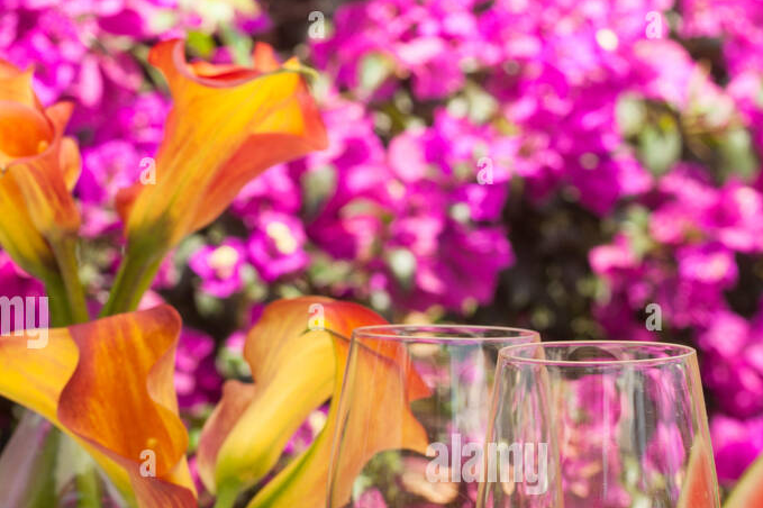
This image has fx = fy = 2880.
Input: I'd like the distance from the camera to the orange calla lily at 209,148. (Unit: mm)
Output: 962mm
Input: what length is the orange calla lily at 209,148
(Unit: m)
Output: 0.099m
